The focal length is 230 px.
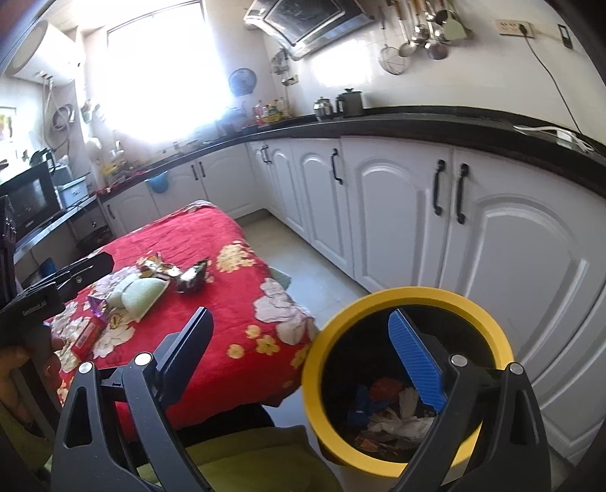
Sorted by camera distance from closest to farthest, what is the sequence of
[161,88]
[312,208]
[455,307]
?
[455,307]
[312,208]
[161,88]

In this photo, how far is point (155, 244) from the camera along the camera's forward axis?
1.707 feet

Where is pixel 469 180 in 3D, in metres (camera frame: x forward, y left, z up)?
(0.341, -0.319, 0.129)

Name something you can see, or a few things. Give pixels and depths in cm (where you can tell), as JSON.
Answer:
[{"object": "yellow-rimmed bin", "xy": [489, 322], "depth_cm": 22.4}, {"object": "red packet", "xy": [85, 337]}]

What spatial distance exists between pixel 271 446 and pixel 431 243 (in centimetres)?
53.3

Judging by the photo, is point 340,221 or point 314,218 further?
point 314,218

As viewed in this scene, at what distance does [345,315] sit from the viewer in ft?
1.021

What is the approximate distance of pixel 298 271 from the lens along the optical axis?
123.9 cm

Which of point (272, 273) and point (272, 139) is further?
point (272, 139)

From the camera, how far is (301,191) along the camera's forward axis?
43.15 inches

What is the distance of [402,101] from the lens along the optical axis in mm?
902

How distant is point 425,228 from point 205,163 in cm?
157.0

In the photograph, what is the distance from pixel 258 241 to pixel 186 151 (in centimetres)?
110.6

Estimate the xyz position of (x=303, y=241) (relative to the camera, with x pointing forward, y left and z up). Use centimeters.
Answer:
(147.6, -1.3, 4.5)

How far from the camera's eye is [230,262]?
1.175 feet

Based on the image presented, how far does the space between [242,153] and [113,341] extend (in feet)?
5.431

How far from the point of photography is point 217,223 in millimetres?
511

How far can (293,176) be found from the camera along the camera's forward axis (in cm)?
112.2
